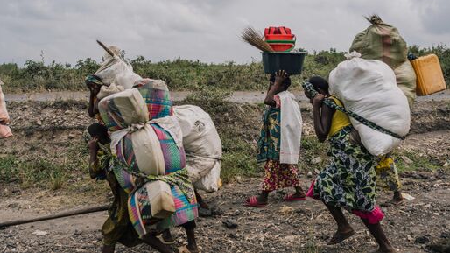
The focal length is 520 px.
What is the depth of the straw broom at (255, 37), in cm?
530.5
